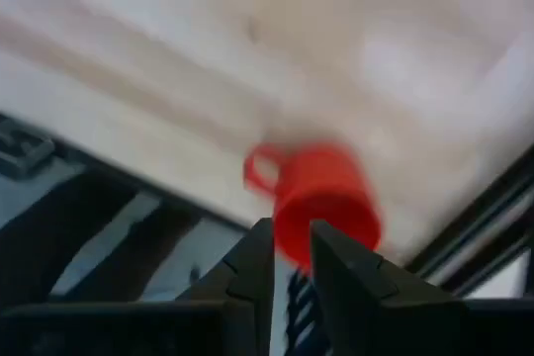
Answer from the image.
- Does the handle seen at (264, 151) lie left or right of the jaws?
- Left.
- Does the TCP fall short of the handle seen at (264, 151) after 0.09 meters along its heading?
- yes
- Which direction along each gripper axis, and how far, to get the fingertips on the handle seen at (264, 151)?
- Left by 0.015 meters, down by 0.035 meters, forward by 0.217 meters.
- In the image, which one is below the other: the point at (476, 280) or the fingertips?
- The point at (476, 280).
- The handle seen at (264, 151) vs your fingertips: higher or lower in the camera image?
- Higher.
